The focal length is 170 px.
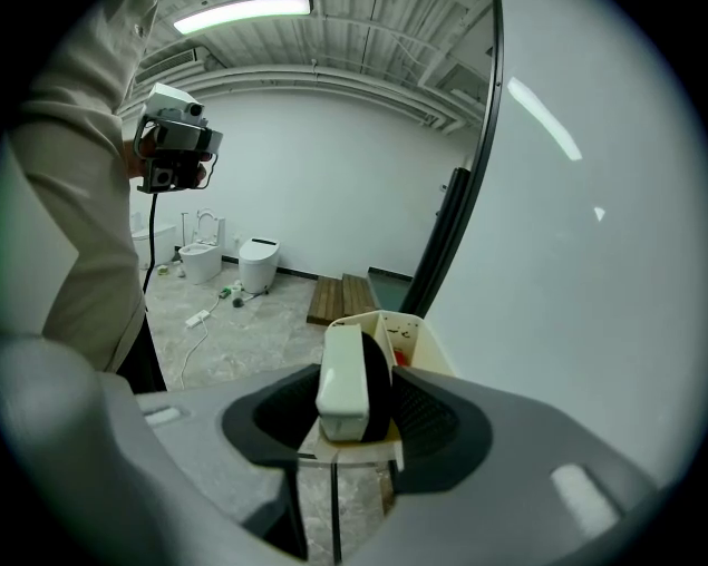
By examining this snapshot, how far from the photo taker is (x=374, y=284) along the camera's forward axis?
6.858 ft

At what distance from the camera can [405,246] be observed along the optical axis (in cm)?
232.4

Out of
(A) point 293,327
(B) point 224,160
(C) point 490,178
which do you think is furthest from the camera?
(B) point 224,160

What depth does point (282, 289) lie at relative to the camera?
2.010 metres

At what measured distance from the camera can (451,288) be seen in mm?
144

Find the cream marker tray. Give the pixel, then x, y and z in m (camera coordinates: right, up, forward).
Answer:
(416, 334), at (0.066, -0.055, 0.169)

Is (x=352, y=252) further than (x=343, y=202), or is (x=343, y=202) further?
(x=352, y=252)

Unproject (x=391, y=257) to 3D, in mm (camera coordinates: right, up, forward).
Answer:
(549, 364, 2381)

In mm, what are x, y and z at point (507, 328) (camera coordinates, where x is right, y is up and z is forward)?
(95, -28, 80)

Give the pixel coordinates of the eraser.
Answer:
[343, 383]

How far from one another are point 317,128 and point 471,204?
2.429 metres

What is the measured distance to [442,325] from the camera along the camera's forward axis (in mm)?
143

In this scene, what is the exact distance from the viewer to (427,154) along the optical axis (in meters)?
1.807

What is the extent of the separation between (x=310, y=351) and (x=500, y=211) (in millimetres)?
1409

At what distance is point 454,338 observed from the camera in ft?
0.407

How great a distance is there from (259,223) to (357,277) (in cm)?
157.4

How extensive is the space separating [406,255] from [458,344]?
241.0cm

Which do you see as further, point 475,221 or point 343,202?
point 343,202

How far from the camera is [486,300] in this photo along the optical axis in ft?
0.333
